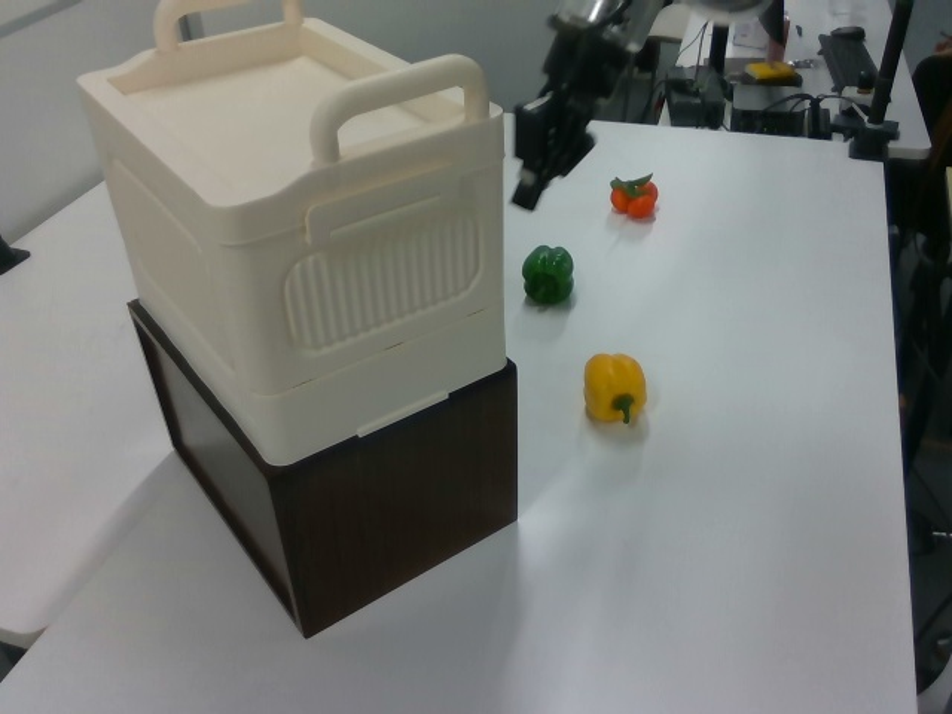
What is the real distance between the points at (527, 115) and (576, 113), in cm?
7.0
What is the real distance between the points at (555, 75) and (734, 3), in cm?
18.0
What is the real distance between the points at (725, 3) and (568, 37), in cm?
15.9
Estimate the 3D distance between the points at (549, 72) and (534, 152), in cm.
7.7
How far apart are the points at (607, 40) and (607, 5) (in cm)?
3.4
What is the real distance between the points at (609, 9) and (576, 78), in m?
0.066
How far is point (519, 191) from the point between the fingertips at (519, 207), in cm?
2.0
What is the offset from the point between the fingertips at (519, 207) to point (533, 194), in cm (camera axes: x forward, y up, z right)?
-1.5, 1.1, 1.3
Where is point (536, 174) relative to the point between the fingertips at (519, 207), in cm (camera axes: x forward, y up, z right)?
-2.1, 2.9, 1.5
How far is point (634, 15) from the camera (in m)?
0.838
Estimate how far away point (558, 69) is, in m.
0.863
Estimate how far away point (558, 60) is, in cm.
86.4
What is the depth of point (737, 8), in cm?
77.1
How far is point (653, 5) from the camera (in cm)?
84.4
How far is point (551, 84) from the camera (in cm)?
86.7
